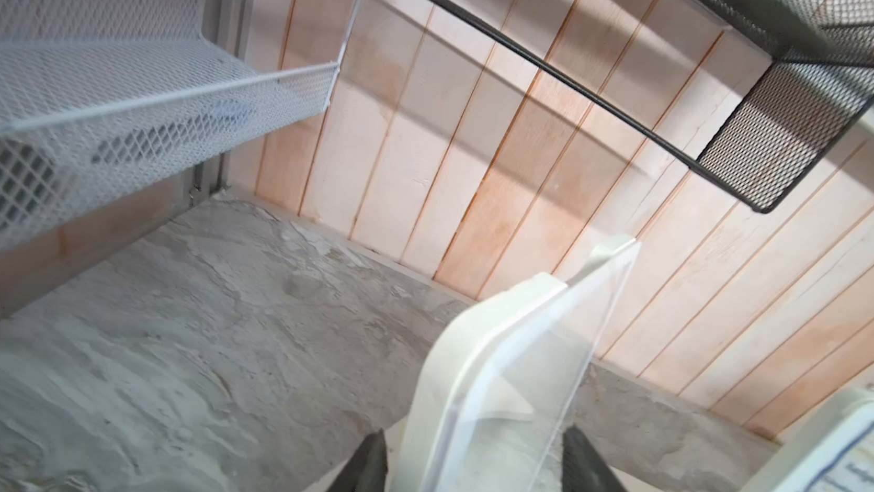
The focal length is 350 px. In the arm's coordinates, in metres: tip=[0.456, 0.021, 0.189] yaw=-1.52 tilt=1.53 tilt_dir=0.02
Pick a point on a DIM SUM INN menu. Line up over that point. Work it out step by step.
DIM SUM INN menu: pixel (871, 480)
Where the gripper would land: below the picture
Offset right in the picture ≈ 0.231 m
Offset up in the picture ≈ 0.042 m
Picture right, in the arm's axes = (cos(yaw), sin(yaw)) = (cos(-1.52), sin(-1.52)) = (0.051, -0.999)
Picture up, in the arm's axes = (-sin(yaw), cos(yaw)) = (0.999, 0.051)
Move = offset right × picture right + offset up × picture up = 0.231 × (0.051, -0.999) + 0.042 × (0.999, 0.051) = (0.054, -0.229) m
Target = tip + move = (0.456, 0.021) + (0.054, -0.229) = (0.510, -0.208) m
Length of the move = √(0.054² + (-0.229)²) = 0.235 m
Lined up before moving (within 0.02 m)? 0.235 ≥ 0.02, so no
